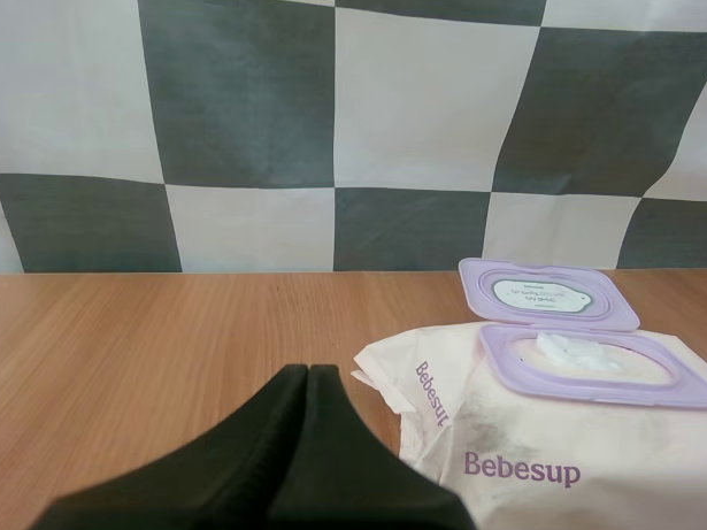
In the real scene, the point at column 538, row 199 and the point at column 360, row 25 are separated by 9 inches, point to point.
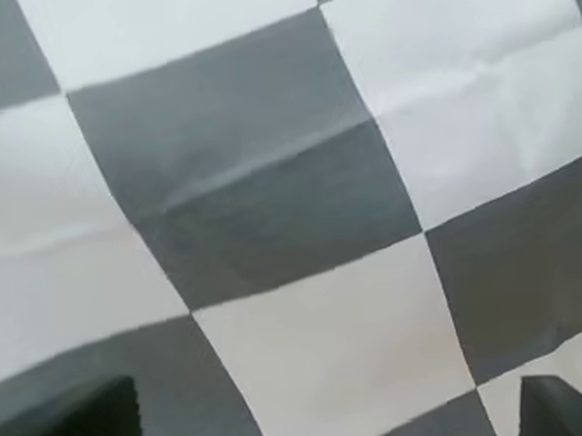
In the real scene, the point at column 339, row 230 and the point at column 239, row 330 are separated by 4 inches, point to point.
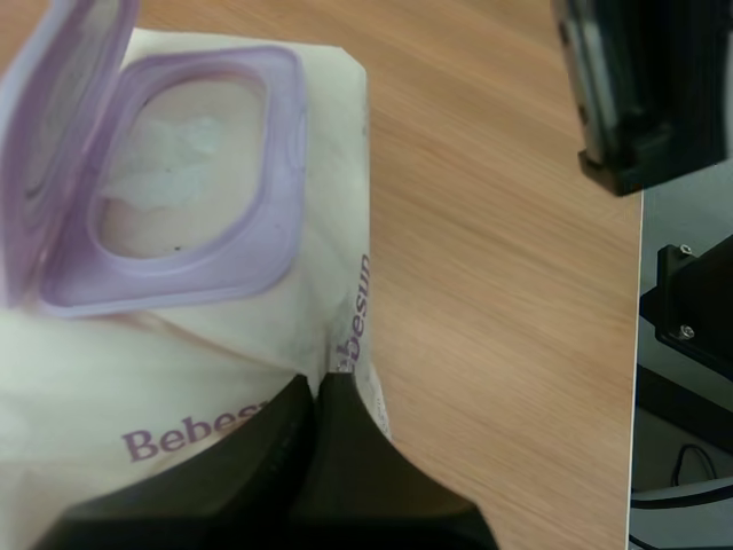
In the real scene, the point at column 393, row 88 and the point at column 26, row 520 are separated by 12 inches, point to point.
